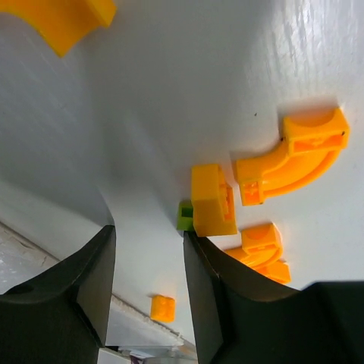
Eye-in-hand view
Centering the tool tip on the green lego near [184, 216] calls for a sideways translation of 0.016 metres to the right.
